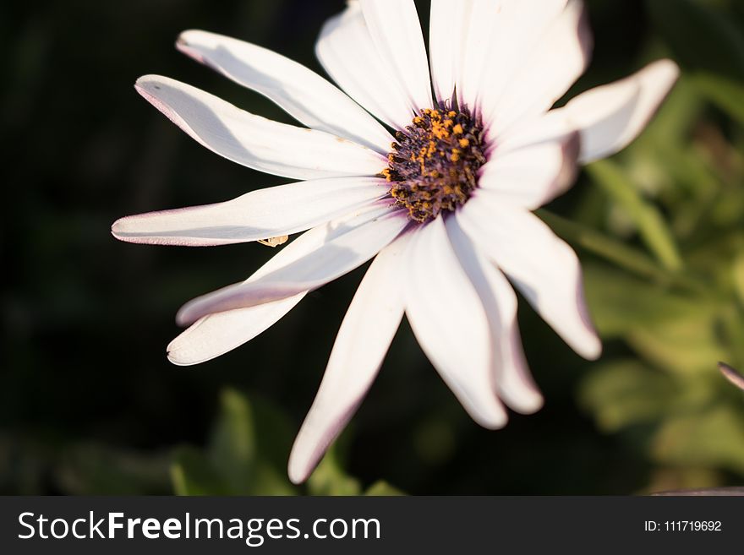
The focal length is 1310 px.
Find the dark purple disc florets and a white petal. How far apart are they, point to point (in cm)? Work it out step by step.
Dark purple disc florets: at (435, 162), depth ~ 13.4 cm
White petal: at (254, 213), depth ~ 13.0 cm
Offset across the image ~ 1.9 cm
Depth offset = 13.4 - 13.0 = 0.4 cm
Distance = sqrt(offset across the image**2 + depth offset**2) = sqrt(1.9**2 + 0.4**2) = 1.9 cm
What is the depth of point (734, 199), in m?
0.16
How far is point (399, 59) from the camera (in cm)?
13.4
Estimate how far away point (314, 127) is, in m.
0.14
